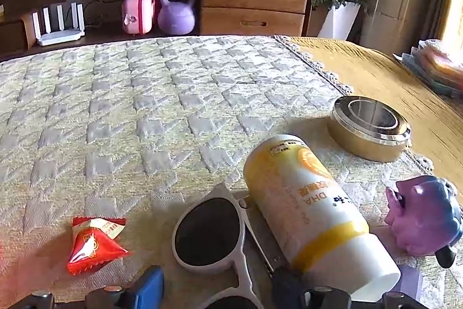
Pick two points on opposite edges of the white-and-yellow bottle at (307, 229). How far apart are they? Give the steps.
Physical span ≈ 4.2 cm
Edges: (281, 248), (349, 201)
Span in pixels = sqrt((349 - 281)^2 + (248 - 201)^2) = 83 px
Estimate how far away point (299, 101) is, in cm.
31.9
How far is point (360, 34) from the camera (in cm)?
155.7
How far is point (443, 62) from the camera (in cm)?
41.0
